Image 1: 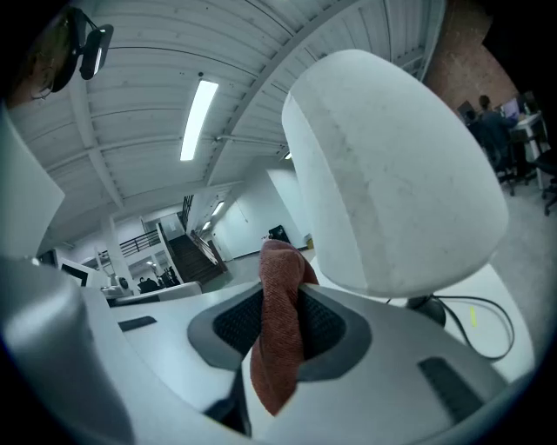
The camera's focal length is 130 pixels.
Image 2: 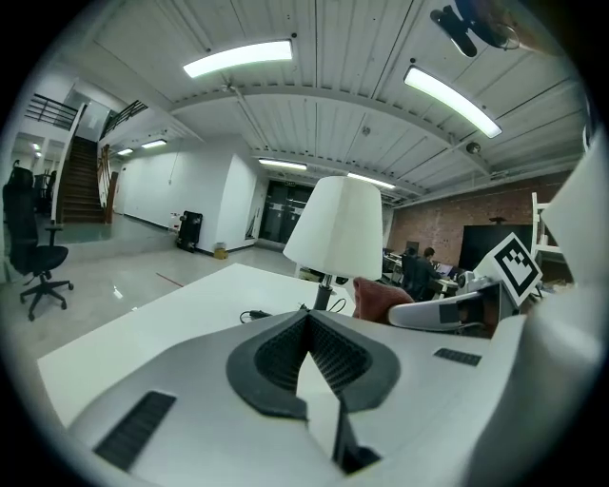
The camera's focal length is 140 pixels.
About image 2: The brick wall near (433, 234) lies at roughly 2.73 m from the camera.
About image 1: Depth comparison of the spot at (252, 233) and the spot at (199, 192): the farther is the spot at (252, 233).
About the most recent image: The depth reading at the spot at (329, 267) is 0.22 m.
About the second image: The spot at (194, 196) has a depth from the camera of 2.78 m.
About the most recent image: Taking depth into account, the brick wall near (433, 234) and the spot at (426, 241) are 0.25 m apart.
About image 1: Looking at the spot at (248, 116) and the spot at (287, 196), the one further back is the spot at (287, 196).
